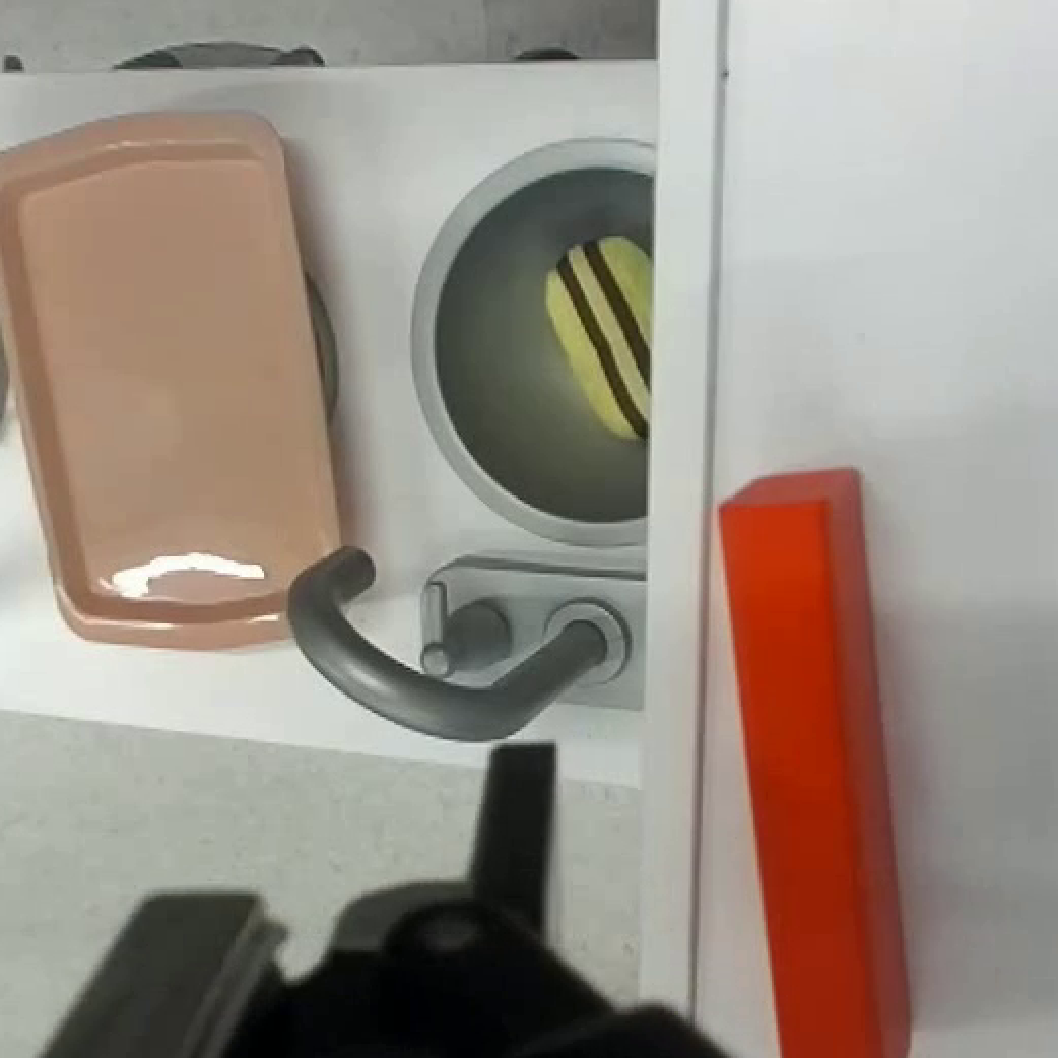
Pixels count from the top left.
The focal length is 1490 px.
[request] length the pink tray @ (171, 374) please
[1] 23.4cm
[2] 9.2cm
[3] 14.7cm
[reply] 1
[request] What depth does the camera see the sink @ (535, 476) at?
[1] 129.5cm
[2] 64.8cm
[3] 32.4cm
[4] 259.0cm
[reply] 2
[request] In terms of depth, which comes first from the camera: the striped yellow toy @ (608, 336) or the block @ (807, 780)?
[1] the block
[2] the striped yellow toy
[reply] 1
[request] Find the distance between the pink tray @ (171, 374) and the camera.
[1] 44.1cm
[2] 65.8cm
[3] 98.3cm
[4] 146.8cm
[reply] 2
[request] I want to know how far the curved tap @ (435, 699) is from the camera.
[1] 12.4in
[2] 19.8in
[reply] 2
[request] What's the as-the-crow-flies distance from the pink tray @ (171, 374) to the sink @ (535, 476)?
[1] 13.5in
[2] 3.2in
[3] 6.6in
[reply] 3
